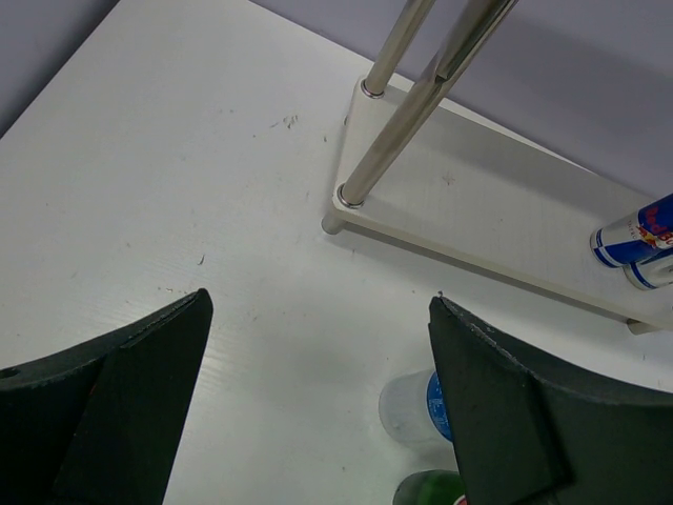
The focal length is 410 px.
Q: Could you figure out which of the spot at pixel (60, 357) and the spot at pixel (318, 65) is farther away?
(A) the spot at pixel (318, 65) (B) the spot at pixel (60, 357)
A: A
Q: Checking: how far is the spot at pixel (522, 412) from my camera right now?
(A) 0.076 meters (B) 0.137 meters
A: A
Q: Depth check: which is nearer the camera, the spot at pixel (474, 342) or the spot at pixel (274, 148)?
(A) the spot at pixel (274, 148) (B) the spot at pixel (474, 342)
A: B
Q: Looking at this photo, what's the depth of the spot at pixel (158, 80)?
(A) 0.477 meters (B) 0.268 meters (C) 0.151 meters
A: A
